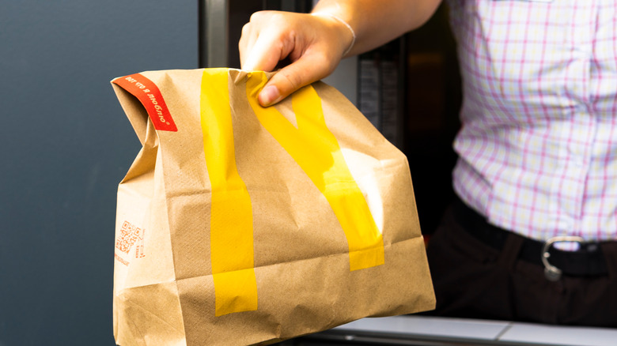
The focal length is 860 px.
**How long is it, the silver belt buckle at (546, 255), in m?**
0.051 m

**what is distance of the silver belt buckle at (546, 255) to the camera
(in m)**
0.965 m

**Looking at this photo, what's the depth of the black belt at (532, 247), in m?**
0.982 m

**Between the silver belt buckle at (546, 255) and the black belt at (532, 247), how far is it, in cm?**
2.2 cm

